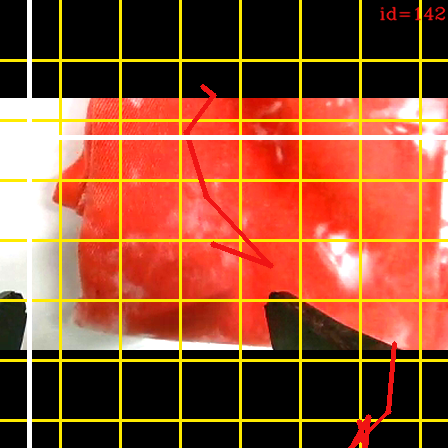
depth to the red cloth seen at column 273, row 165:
16.7 cm
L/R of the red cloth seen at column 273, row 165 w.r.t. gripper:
right
